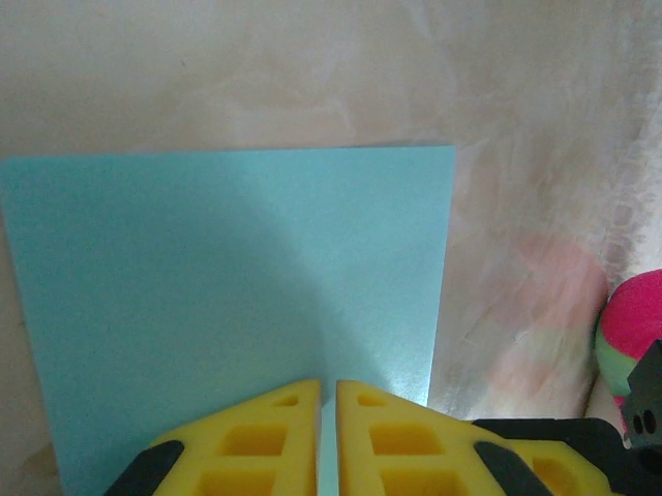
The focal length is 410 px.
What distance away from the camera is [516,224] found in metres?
0.152

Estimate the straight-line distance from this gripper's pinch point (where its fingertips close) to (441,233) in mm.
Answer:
56

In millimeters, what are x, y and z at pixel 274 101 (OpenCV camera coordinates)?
(-9, -26, 70)

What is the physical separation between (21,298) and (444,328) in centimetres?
11.3

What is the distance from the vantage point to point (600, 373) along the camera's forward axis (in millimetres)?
326

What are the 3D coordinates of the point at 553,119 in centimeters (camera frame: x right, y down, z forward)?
(8.8, -5.1, 15.4)

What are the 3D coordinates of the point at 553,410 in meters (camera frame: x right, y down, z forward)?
(0.151, 0.105, 0.265)

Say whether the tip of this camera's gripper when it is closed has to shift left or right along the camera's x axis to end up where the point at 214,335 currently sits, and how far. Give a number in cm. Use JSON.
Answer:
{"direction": "left", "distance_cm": 2.0}

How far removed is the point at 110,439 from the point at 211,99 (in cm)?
5.6

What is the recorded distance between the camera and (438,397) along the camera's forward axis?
0.463ft

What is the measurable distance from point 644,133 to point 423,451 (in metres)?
0.292

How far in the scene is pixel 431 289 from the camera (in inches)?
4.76

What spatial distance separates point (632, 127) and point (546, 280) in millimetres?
122

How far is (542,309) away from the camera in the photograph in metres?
0.198

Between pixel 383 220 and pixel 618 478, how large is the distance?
85mm

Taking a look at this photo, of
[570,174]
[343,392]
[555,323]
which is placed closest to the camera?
[343,392]

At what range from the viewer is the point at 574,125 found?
17.1 centimetres

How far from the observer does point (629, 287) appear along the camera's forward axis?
0.925 ft

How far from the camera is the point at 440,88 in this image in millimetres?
101

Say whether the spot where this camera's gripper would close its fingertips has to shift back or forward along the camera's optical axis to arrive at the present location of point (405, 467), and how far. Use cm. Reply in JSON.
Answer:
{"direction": "back", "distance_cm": 3.5}

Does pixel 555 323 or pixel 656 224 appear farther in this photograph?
pixel 656 224

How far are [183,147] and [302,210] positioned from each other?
0.026m

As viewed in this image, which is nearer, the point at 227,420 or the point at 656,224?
the point at 227,420

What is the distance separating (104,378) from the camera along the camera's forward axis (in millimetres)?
61

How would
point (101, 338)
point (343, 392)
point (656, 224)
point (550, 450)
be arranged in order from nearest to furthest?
point (101, 338)
point (343, 392)
point (550, 450)
point (656, 224)

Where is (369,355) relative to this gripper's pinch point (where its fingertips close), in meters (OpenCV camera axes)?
(0.011, -0.007, 0.013)

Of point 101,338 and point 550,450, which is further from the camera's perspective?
point 550,450
